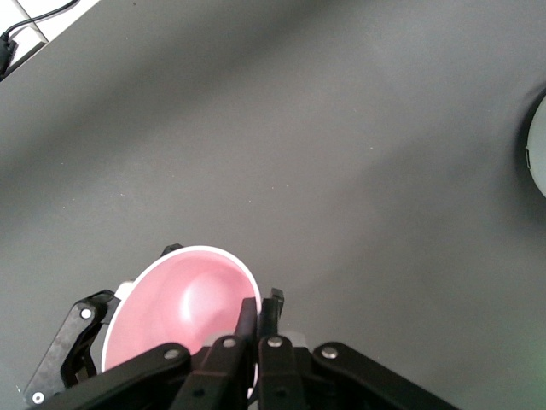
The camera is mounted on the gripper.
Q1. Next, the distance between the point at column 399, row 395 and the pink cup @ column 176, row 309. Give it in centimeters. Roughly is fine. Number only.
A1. 17

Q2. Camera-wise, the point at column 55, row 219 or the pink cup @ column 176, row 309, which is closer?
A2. pink cup @ column 176, row 309

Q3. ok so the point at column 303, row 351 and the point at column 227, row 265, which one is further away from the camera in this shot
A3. point at column 227, row 265

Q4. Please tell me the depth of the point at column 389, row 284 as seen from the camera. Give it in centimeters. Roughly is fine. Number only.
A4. 55

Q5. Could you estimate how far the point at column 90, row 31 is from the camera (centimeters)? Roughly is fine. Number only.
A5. 49

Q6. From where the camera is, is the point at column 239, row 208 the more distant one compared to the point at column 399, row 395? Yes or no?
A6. Yes.

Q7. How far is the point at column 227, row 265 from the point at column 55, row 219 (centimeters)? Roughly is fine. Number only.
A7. 47

